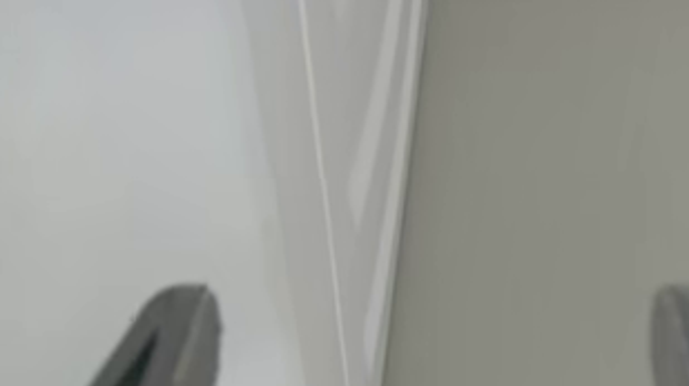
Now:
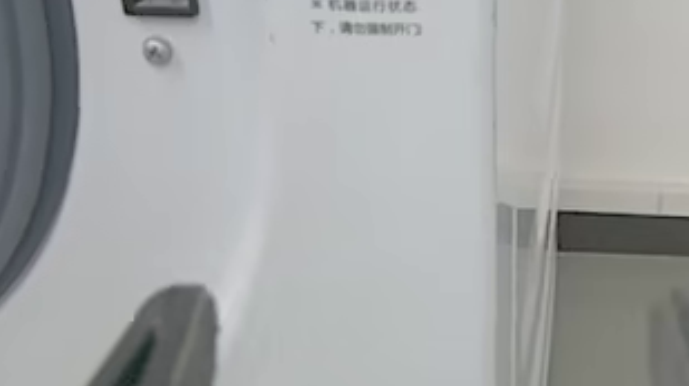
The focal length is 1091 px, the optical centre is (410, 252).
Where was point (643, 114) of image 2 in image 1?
out of view
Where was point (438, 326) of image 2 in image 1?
out of view
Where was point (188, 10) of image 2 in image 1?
out of view
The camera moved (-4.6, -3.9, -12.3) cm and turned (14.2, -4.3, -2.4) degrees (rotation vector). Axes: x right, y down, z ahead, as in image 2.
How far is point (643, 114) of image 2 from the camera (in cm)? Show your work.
Same point in image 1: out of view, so can't triangulate
Depth ≈ 95.7 cm
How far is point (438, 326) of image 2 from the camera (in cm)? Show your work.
Same point in image 1: out of view, so can't triangulate
Depth ≈ 34.7 cm
